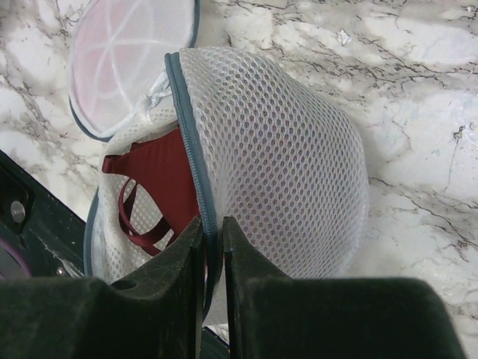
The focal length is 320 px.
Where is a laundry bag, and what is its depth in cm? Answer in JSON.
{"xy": [267, 138], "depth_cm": 15.7}
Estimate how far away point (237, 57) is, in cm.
16.5
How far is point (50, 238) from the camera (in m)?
0.40
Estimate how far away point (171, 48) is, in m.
0.23
